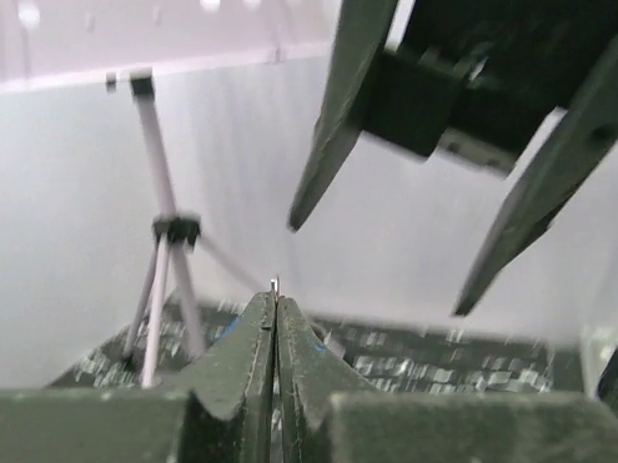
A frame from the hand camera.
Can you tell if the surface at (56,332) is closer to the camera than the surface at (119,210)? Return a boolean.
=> true
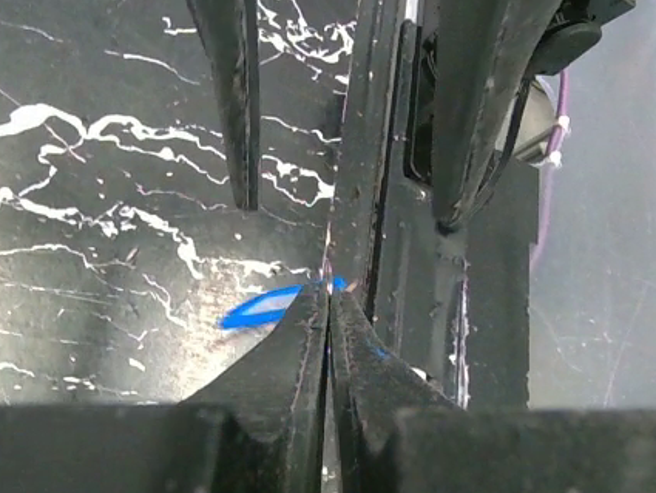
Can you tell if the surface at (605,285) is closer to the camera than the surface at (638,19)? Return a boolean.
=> true
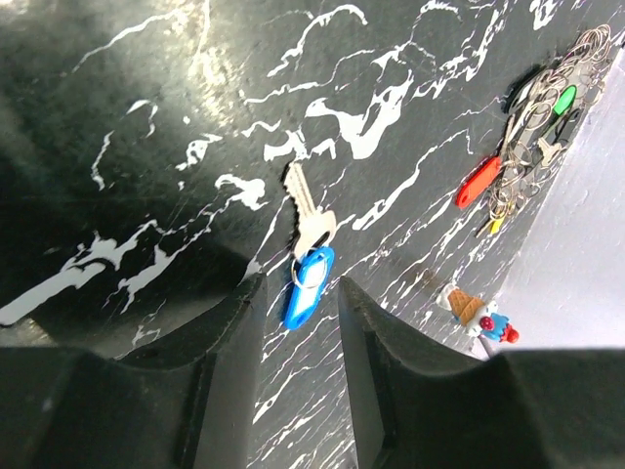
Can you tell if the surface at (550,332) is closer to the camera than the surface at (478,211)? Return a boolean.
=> false
